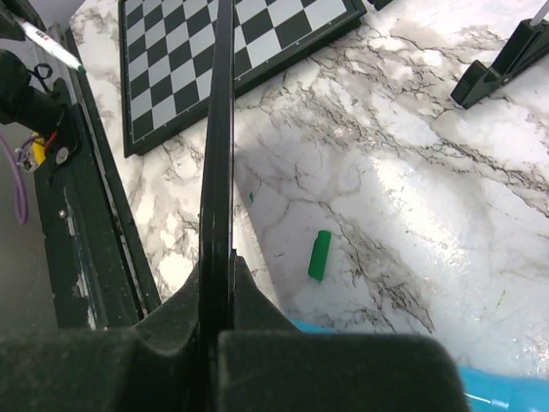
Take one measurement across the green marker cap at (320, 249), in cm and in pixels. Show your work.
Actual size ≈ 4.2 cm
Opposite edges: (314, 279), (324, 231)
Size in pixels = √((324 − 314)² + (279 − 231)²) = 49 px
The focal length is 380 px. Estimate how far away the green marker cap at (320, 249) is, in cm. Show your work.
Depth = focal length × actual size ÷ size in pixels = 380 × 4.2 ÷ 49 = 32.6 cm
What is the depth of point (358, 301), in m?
0.299
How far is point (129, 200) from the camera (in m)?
0.484
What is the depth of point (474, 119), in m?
0.294
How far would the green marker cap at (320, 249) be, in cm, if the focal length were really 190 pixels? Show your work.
Depth = focal length × actual size ÷ size in pixels = 190 × 4.2 ÷ 49 = 16.3 cm
